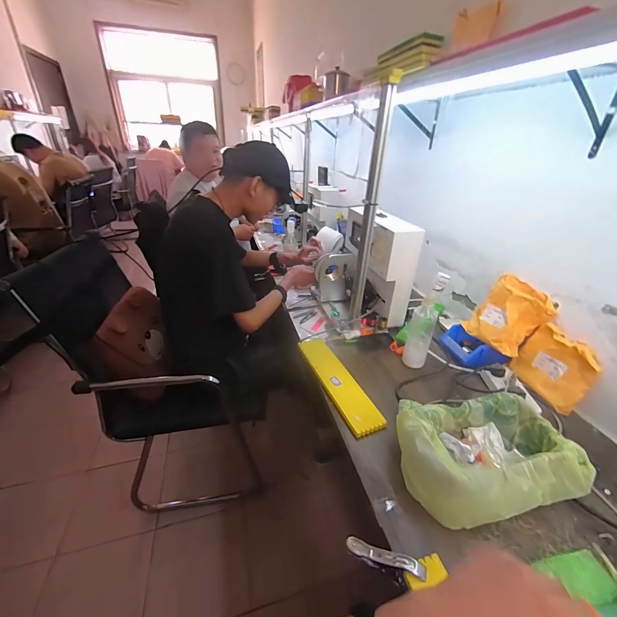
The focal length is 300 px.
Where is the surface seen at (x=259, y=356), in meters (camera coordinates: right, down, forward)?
(-0.180, 0.176, 1.084)

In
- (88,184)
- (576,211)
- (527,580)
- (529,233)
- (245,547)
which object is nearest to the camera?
(527,580)

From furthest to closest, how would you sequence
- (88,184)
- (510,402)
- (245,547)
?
(88,184) > (245,547) > (510,402)

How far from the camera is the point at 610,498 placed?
0.538 m

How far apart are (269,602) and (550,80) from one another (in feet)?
5.524

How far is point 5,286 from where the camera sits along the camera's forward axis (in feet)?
2.107

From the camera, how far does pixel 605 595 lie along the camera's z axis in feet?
1.328

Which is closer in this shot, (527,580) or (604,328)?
(527,580)

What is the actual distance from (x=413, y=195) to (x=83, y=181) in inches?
90.61

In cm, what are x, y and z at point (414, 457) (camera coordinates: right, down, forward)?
(18.7, 26.3, 52.1)

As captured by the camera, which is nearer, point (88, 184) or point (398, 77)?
point (398, 77)

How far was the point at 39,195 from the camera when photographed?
208.5 cm

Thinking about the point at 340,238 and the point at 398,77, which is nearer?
the point at 398,77

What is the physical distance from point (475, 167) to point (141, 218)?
1.491 m

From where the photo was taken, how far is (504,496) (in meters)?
0.471

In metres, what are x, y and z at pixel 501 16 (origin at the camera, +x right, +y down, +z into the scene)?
(0.520, -0.788, 0.796)

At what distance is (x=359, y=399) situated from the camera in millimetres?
712

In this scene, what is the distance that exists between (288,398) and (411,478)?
0.786 metres

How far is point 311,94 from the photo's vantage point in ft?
4.985

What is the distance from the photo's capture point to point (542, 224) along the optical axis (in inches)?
34.40

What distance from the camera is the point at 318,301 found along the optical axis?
1133 mm

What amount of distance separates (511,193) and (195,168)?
53.81 inches

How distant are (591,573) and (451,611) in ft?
1.145
